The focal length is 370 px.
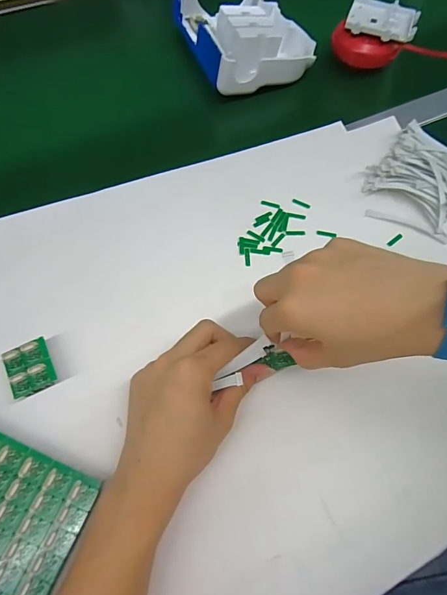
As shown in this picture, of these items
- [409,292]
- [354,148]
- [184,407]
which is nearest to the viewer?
[409,292]

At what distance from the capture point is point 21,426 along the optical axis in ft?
1.027

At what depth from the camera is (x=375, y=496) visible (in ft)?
1.017

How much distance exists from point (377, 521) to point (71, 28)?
77.4cm

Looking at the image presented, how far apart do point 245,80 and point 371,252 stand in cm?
32.5

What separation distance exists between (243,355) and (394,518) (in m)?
0.184

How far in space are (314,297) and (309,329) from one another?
0.020 metres

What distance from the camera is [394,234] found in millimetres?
401

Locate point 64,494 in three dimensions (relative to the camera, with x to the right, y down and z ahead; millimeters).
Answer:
(-120, 149, 281)

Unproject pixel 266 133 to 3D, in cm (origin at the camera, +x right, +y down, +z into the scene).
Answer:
(6.2, -23.8, 52.9)

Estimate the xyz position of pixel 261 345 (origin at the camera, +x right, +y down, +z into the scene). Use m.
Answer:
(0.030, 0.038, 0.294)

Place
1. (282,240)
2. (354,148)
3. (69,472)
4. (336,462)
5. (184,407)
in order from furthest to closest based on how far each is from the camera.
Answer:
(354,148)
(282,240)
(336,462)
(69,472)
(184,407)

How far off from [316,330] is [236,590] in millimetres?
214

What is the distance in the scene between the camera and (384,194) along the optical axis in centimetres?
41.6

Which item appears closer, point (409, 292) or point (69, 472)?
point (409, 292)

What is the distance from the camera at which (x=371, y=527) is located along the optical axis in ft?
0.993

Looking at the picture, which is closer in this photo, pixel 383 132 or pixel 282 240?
pixel 282 240

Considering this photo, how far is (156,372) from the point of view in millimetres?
271

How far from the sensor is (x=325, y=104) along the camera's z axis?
0.549 m

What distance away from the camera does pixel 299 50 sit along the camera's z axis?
1.612ft

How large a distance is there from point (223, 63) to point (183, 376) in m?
0.375

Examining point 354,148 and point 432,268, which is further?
point 354,148

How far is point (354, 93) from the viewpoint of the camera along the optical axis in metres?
0.556
